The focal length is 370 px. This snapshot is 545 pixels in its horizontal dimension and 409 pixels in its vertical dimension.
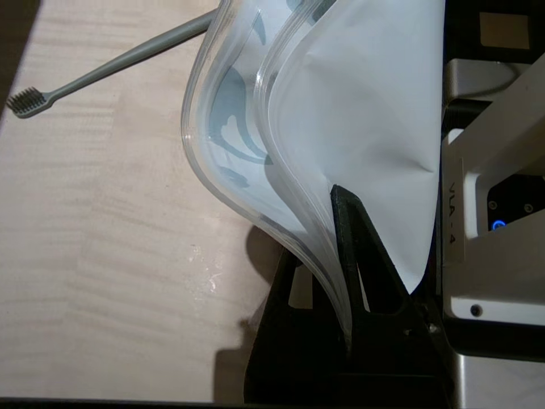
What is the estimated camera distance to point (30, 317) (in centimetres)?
24.0

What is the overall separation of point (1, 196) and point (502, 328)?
1.372 ft

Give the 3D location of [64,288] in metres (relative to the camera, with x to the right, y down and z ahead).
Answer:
(-0.133, 0.054, 0.244)

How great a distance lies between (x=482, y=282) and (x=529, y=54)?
288 mm

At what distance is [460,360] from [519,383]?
53 millimetres

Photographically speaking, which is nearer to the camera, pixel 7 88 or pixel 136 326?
pixel 136 326

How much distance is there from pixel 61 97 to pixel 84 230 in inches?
4.07

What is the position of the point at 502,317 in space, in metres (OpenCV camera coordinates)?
(0.212, 0.105, 0.325)

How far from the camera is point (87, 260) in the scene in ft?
0.817

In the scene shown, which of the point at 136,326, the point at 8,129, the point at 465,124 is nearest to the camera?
the point at 136,326

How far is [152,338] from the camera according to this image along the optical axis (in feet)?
0.776

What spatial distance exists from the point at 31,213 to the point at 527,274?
1.075 feet

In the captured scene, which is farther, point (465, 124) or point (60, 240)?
point (465, 124)

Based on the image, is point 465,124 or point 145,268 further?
point 465,124

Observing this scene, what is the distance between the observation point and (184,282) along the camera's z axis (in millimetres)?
246

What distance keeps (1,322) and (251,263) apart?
6.26 inches

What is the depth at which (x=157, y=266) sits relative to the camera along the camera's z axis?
0.815 feet

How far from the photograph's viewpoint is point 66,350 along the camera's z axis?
0.234 meters

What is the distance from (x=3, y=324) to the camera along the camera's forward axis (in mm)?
239

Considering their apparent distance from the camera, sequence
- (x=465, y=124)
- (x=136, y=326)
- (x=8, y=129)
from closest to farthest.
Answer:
1. (x=136, y=326)
2. (x=8, y=129)
3. (x=465, y=124)

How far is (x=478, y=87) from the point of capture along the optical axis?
38.3 centimetres

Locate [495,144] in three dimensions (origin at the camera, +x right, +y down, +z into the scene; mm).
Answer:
(177, -48, 280)

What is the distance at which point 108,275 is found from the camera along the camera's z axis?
24.6cm
